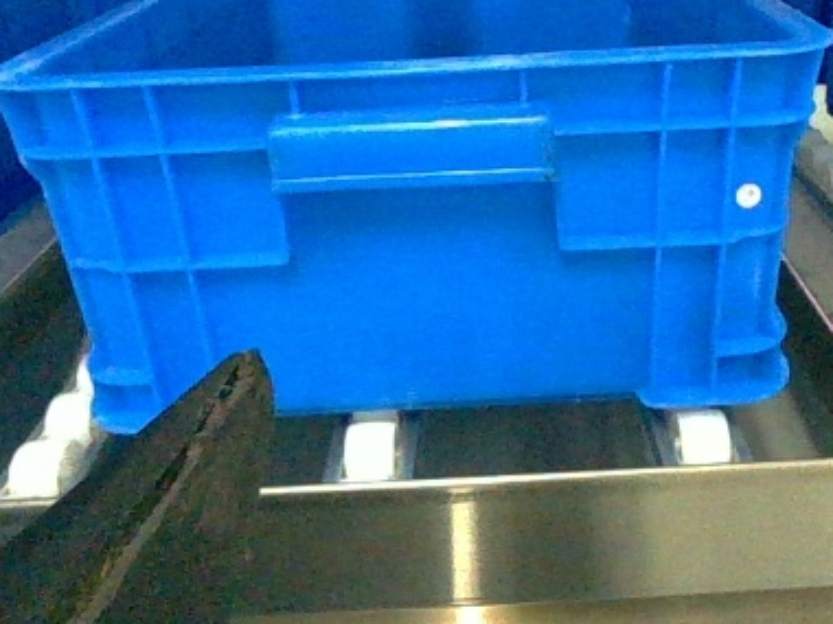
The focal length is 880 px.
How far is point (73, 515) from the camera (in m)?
0.076
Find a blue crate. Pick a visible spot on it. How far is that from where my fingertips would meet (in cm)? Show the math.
Where the fingertips would meet: pixel (580, 427), depth ≈ 10.1 cm
Blue crate: pixel (470, 165), depth ≈ 32.2 cm
Ahead = object depth - fingertip depth = 32.2 - 10.1 = 22.1 cm
Right of the fingertips ≈ -2.1 cm
Down from the fingertips ≈ -4.6 cm
Straight-line distance = √(ahead² + right² + down²) = √(22.1² + (-2.1)² + (-4.6)²) = 22.7 cm
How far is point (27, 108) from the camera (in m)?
0.323
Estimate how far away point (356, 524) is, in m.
0.333
